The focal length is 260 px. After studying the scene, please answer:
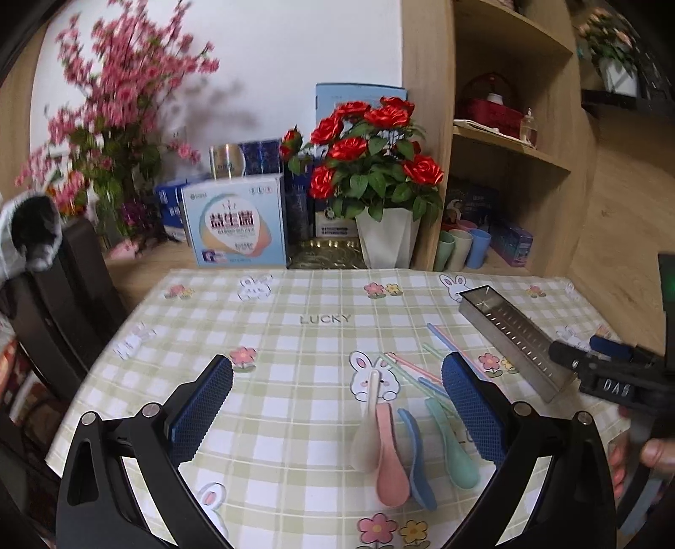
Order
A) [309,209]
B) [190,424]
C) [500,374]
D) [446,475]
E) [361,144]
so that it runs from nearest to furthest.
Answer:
1. [190,424]
2. [446,475]
3. [500,374]
4. [361,144]
5. [309,209]

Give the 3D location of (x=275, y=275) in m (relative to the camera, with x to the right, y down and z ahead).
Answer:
(-0.141, -0.012, 0.601)

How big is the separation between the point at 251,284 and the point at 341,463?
43.1cm

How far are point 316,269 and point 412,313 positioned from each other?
0.29 metres

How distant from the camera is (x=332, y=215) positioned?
81.6cm

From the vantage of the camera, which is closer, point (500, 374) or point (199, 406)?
point (199, 406)

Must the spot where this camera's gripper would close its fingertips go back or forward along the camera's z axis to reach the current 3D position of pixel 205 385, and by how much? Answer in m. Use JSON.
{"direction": "back", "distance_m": 0.043}

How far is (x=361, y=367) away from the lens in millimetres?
380

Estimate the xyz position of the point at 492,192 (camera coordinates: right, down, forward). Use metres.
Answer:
(0.565, -0.317, 0.774)

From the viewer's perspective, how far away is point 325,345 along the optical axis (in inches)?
16.49

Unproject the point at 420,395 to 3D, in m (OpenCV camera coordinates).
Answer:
(0.121, 0.163, 0.332)

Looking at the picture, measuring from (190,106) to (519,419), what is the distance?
1090 millimetres

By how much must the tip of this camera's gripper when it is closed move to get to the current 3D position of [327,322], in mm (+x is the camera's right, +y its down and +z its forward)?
(-15, 40, 338)

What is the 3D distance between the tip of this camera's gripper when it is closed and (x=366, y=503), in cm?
22.3

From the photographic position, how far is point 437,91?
0.42 metres

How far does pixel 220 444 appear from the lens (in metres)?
0.26

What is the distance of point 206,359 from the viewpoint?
37.7 centimetres

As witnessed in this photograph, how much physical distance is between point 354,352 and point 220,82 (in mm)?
940

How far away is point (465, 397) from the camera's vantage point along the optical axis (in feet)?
0.29

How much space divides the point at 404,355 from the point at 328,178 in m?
0.36

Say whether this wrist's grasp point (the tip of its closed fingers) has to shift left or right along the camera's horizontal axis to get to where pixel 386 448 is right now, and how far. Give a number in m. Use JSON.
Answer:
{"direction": "right", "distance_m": 0.060}

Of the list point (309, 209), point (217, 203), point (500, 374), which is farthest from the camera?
point (309, 209)

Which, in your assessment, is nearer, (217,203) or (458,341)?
(458,341)

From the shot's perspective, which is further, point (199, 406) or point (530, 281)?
point (530, 281)

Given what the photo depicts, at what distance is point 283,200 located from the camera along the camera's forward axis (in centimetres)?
63.3

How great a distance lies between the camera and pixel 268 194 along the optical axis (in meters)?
0.59

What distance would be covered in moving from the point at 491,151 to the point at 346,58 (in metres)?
0.61
